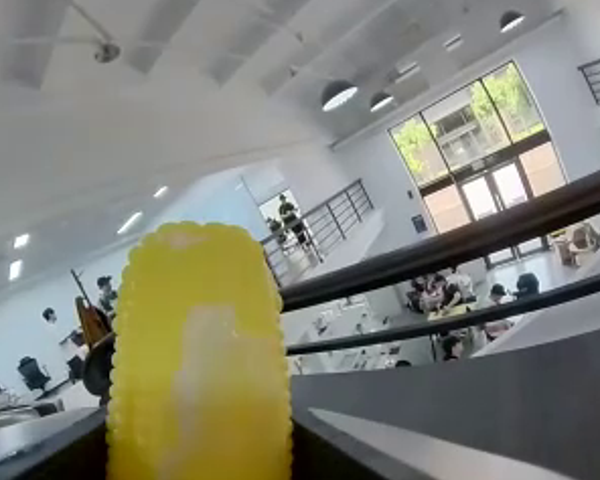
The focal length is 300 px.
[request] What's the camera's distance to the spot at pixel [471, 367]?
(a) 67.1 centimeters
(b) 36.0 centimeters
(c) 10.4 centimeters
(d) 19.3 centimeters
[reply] a
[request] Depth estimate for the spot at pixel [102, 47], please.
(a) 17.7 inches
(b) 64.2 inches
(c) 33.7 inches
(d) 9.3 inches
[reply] b
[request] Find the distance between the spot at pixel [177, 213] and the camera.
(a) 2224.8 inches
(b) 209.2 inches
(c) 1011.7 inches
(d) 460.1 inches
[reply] b
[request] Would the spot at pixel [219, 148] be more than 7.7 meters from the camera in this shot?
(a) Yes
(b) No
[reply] b
